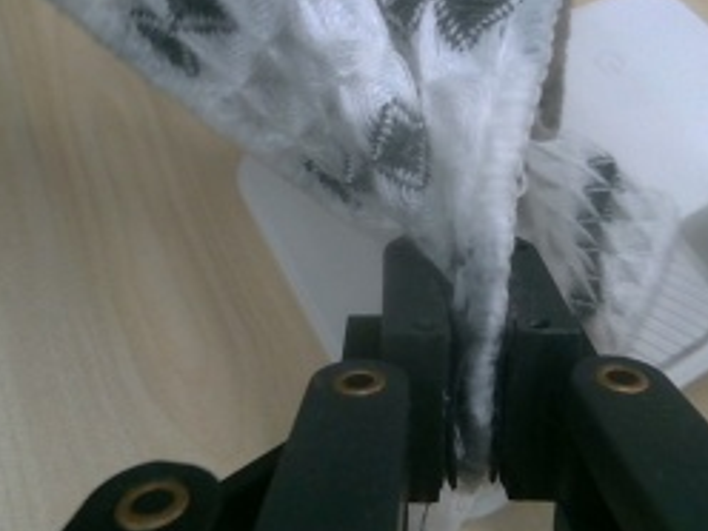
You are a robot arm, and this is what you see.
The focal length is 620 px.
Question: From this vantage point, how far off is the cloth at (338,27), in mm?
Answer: Approximately 88 millimeters.

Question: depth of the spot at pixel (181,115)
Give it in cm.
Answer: That's 20.6 centimeters.

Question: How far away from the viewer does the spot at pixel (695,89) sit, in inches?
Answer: Maybe 7.5 inches.

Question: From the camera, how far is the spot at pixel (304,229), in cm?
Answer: The camera is 17.4 centimeters from the spot at pixel (304,229).

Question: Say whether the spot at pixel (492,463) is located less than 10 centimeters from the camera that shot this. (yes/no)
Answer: Yes

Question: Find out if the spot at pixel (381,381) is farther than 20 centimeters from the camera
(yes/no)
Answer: No

